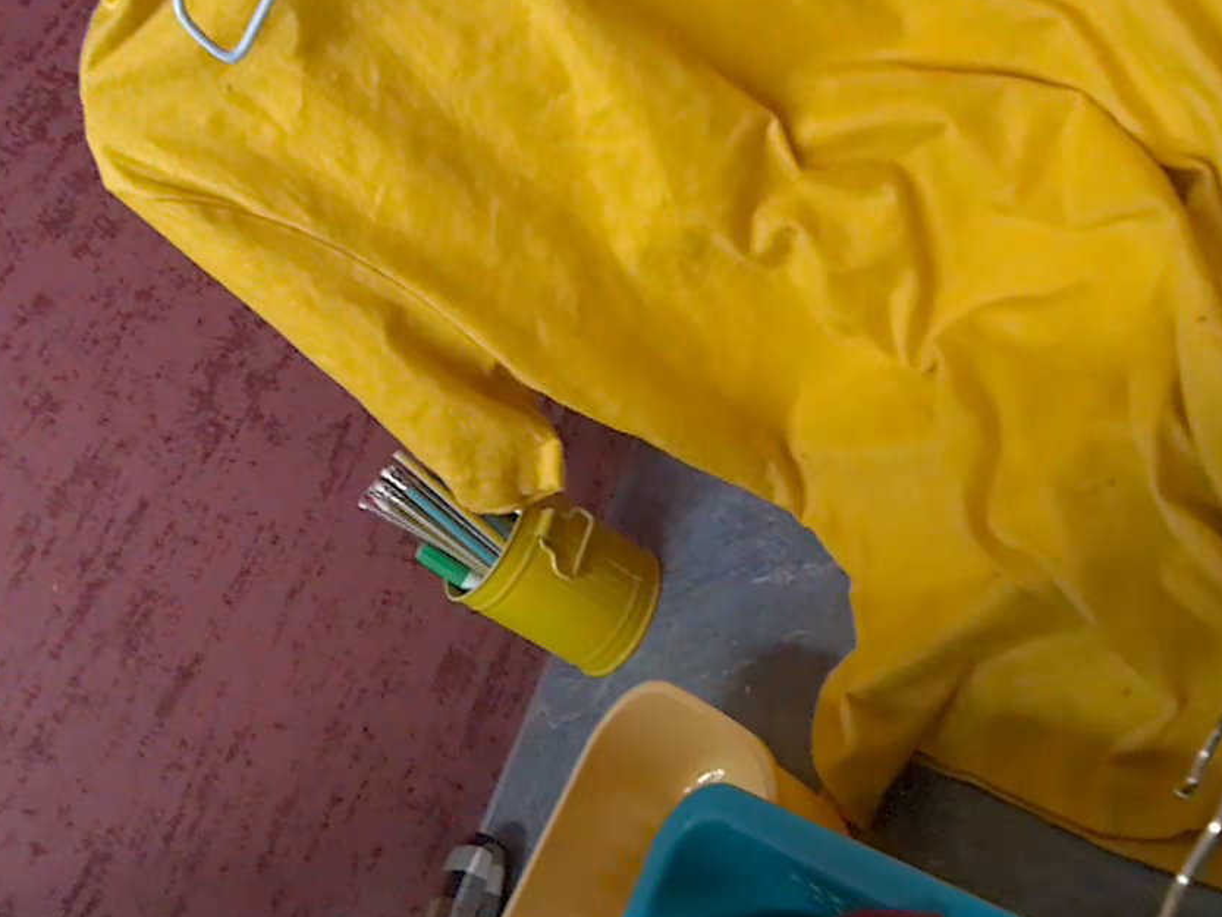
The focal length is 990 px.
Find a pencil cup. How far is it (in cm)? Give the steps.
Position in the image: (568, 589)
Edges: (535, 643), (600, 523)
Apparent size = √((600 − 535)² + (643 − 523)²) = 136 px
Physical size ≈ 8.6 cm
Depth = focal length × physical size ÷ apparent size = 990 × 8.6 ÷ 136 = 62.6 cm
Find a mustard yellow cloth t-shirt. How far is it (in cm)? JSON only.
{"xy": [773, 112], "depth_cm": 40.9}
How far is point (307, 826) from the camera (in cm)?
74.1
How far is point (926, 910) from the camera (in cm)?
26.6
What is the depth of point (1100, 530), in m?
0.34
